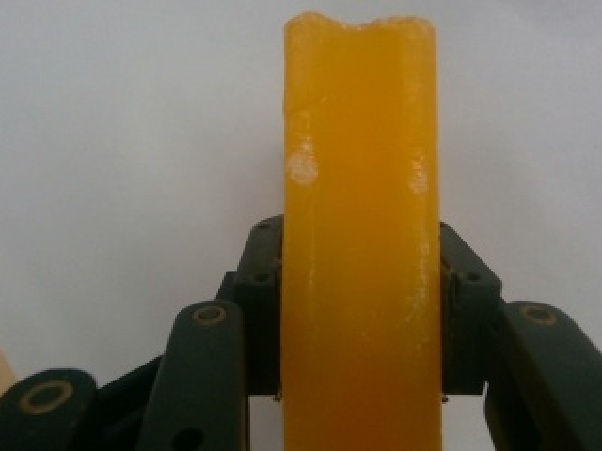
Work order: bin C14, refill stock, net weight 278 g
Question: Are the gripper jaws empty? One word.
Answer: No

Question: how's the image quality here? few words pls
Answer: Soft, a bit grainy, dim lighting

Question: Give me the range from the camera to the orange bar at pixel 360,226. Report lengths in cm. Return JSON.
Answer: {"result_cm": 7.6}

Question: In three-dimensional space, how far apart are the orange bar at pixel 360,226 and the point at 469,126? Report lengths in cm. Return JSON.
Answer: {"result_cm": 11.0}

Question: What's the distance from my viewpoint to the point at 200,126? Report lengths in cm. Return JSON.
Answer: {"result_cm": 16.4}

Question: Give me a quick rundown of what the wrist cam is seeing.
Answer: A dark gripper is holding an orange, slightly translucent bar upright between its jaws. The bar's top edge is uneven and it has a few whitish scuffs. Behind it is a plain pale grey-white surface.

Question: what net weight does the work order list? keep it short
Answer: 278 g

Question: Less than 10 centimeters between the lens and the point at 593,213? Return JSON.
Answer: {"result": false}

